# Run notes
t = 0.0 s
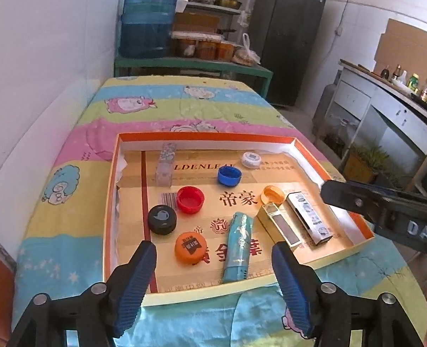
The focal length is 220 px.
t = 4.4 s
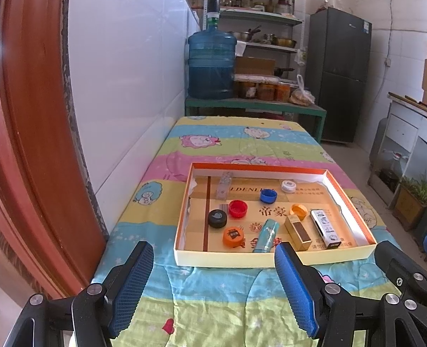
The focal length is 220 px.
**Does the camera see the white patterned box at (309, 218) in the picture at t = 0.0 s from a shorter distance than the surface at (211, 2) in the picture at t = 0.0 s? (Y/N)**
Y

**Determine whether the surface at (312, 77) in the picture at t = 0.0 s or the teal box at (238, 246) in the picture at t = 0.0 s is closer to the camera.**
teal box at (238, 246) in the picture at t = 0.0 s

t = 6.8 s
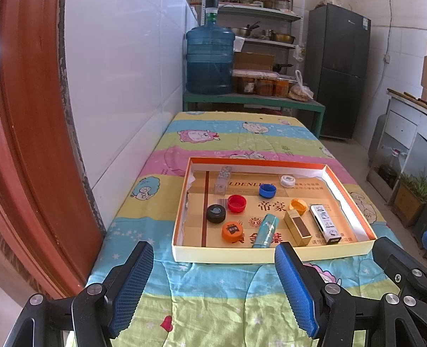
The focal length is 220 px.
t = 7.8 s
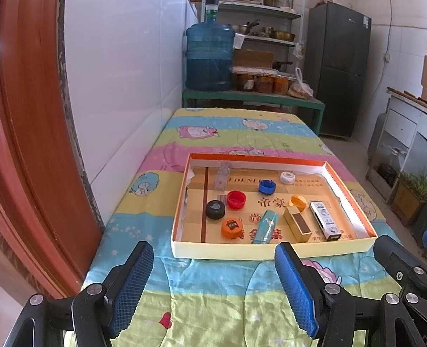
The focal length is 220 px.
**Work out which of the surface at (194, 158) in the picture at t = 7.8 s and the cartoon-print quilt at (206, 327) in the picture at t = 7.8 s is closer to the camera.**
cartoon-print quilt at (206, 327) in the picture at t = 7.8 s

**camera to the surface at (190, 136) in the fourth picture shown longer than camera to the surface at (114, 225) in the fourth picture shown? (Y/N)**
Y

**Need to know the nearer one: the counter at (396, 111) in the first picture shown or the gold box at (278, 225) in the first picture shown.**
gold box

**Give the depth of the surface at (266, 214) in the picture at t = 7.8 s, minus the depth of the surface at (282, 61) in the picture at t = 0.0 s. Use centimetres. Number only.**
-161.1

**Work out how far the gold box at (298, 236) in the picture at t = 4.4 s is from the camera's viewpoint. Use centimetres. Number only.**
29.2

